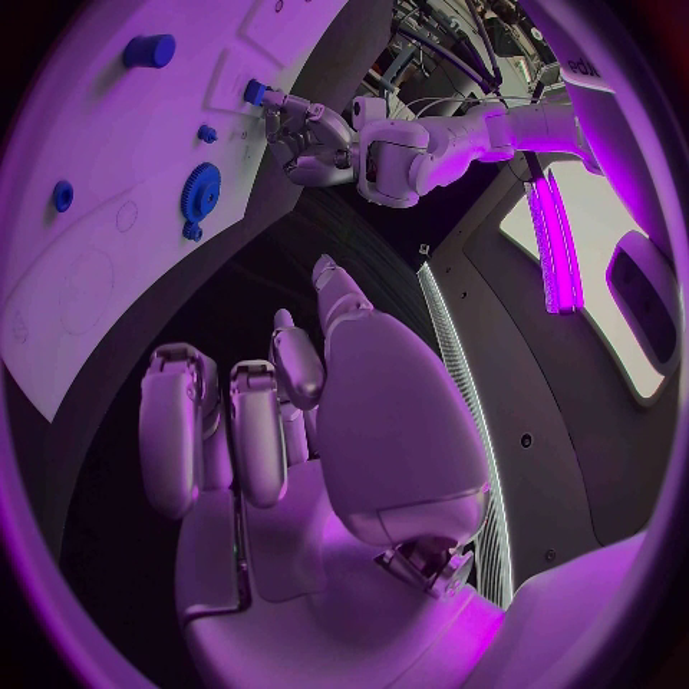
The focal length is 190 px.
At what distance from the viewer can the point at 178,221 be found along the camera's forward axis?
0.165 metres

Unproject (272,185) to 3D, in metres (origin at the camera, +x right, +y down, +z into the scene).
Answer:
(-0.161, -0.303, 0.388)

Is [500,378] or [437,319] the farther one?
[437,319]

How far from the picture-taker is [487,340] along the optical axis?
1546 millimetres

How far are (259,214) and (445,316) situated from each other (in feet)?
7.496

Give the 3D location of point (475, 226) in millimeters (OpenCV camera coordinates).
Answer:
(1956, -1352, 2166)

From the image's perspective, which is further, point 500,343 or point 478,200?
point 478,200

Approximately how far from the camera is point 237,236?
1.221 feet

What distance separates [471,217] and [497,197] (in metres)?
0.489

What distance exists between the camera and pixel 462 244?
229.9 centimetres

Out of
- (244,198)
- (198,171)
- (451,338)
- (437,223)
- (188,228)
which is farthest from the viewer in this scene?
(437,223)

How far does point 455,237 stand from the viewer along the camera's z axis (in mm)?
2470

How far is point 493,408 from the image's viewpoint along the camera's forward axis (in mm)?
1277

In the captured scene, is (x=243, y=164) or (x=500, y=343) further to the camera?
(x=500, y=343)

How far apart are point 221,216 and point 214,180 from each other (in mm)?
98

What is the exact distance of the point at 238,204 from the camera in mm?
290

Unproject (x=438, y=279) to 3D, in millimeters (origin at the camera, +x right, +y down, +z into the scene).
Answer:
(1432, -747, 2518)

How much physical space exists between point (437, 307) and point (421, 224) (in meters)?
1.131

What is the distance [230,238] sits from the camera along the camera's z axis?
34.6 centimetres

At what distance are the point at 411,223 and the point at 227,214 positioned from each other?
2.953 metres

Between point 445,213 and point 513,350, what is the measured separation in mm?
2071

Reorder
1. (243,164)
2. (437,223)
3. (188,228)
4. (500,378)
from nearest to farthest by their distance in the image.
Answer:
1. (188,228)
2. (243,164)
3. (500,378)
4. (437,223)

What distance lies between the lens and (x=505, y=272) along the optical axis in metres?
1.565
